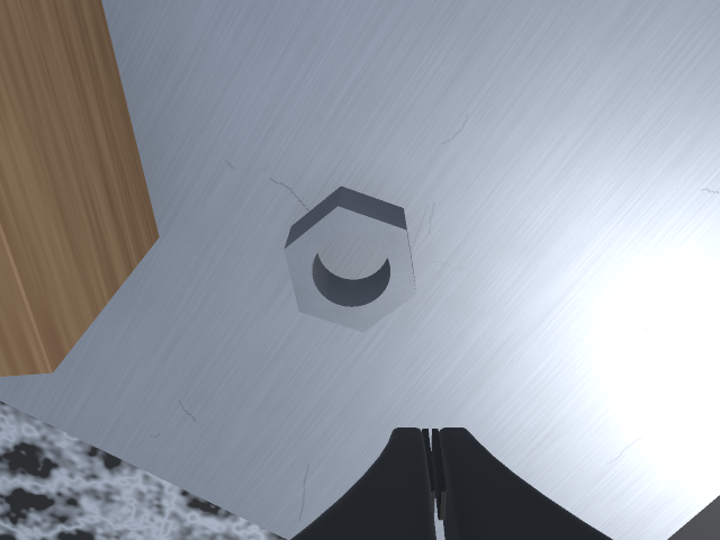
Need depth of the nut from the camera. (Unit: inches) Answer in a sentence. The image puts the nut at a depth of 8.7 inches.
What lateral and vertical jog brings the TCP onto the line toward the point at [698, 529]? (Unit: inches) Answer in a sentence. To line the gripper up with the point at [698, 529], it should move 5.0 inches right and 5.1 inches down.
If you want to line up with the nut, is it a left or a right move? Answer in a sentence. To grasp the nut, the jaws have to slide left.
How much more must the gripper move forward for its fingers to be level with the point at [583, 359]? (Unit: inches) Answer in a sentence. The forward offset of the point at [583, 359] from the gripper's fingertips along the gripper's pointing direction is 4.1 inches.
How far is the point at [659, 408] from my fingertips? (Unit: inches) Answer in a sentence. The separation between the fingertips and the point at [659, 408] measures 6.3 inches.
